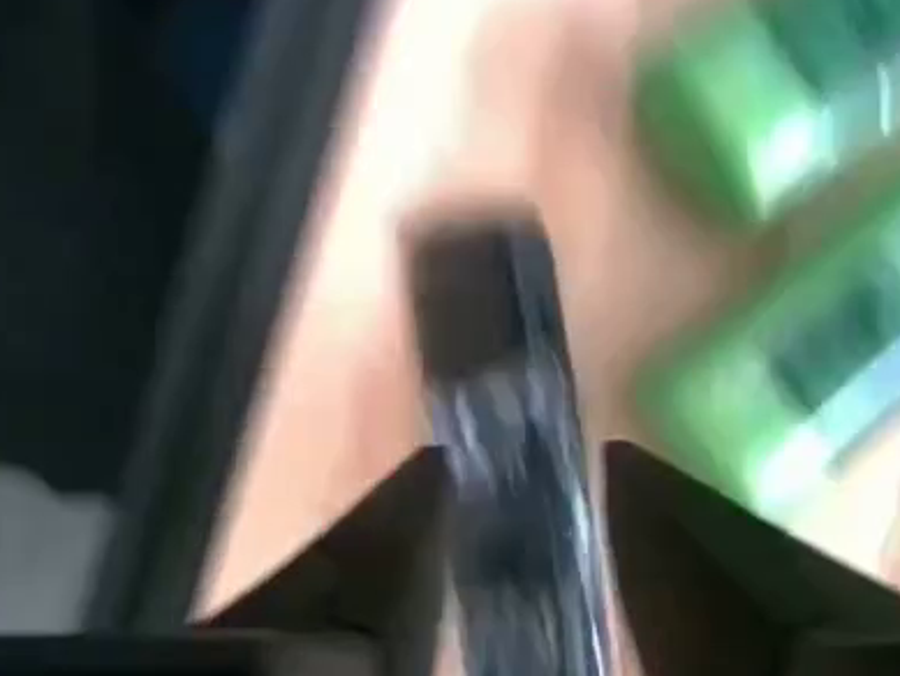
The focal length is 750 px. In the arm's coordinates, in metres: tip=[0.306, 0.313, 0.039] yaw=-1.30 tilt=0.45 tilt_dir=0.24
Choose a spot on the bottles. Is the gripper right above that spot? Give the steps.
Bottles: pixel (868, 320)
Going straight down, the gripper lands at: (530, 462)
Gap right in the image ≈ 0.062 m
Gap up in the image ≈ 0.024 m
Image right, in the arm's axes = (cos(yaw), sin(yaw)) = (cos(-1.30), sin(-1.30)) = (0.267, -0.964)
Image up, in the arm's axes = (-sin(yaw), cos(yaw)) = (0.964, 0.267)
Move = gap right * image right + gap up * image up = 0.062 * (0.267, -0.964) + 0.024 * (0.964, 0.267) = (0.040, -0.053) m
Goal = tip + move = (0.306, 0.313) + (0.040, -0.053) = (0.346, 0.260) m
Length of the move = sqrt(0.040^2 + (-0.053)^2) = 0.066 m
Lined up (within 0.02 m)? 0.066 >= 0.02, so no
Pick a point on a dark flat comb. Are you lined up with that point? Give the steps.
Dark flat comb: pixel (487, 364)
Going straight down, the gripper lands at: (530, 462)
Gap right in the image ≈ -0.007 m
Gap up in the image ≈ 0.016 m
Image right, in the arm's axes = (cos(yaw), sin(yaw)) = (cos(-1.30), sin(-1.30)) = (0.267, -0.964)
Image up, in the arm's axes = (-sin(yaw), cos(yaw)) = (0.964, 0.267)
Move = gap right * image right + gap up * image up = -0.007 * (0.267, -0.964) + 0.016 * (0.964, 0.267) = (0.014, 0.011) m
Goal = tip + move = (0.306, 0.313) + (0.014, 0.011) = (0.320, 0.324) m
Length of the move = sqrt(0.014^2 + 0.011^2) = 0.018 m
Lined up (within 0.02 m)? 0.018 < 0.02, so yes
